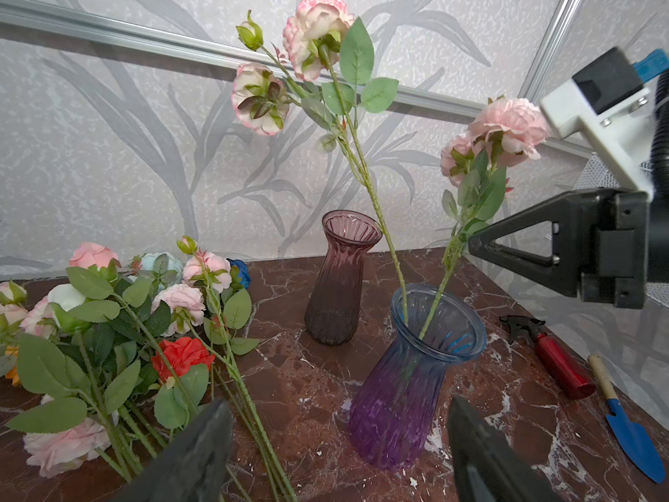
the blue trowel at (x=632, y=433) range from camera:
48 cm
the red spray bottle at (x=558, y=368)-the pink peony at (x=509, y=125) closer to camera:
The pink peony
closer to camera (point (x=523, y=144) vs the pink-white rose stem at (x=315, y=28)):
The pink-white rose stem at (x=315, y=28)
